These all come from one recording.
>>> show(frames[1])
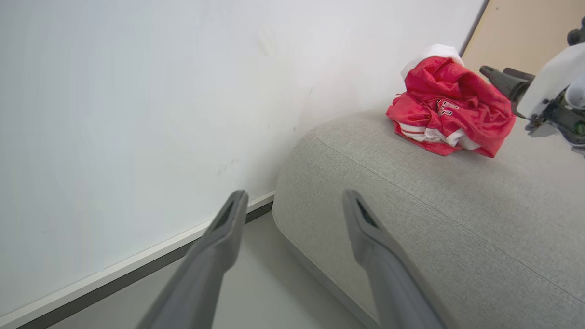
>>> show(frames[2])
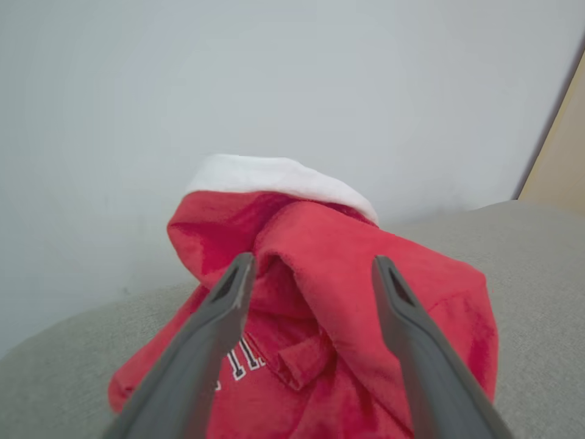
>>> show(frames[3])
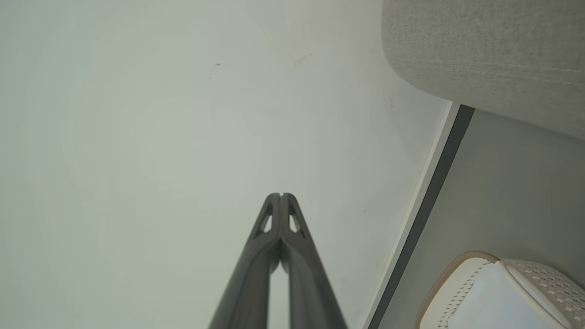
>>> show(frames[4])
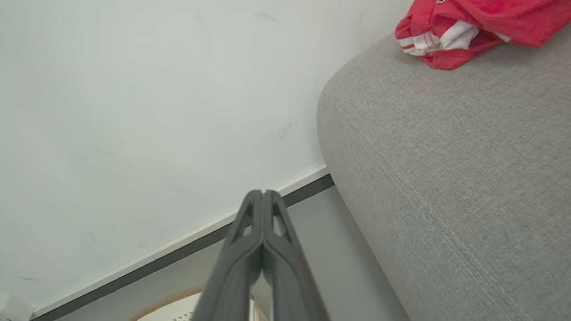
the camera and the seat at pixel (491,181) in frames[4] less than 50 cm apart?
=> Yep.
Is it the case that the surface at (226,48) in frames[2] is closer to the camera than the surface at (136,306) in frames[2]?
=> Nope.
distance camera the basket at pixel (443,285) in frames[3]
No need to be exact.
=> 44 cm.
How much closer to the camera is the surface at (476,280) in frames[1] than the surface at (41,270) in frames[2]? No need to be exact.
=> 7 cm.
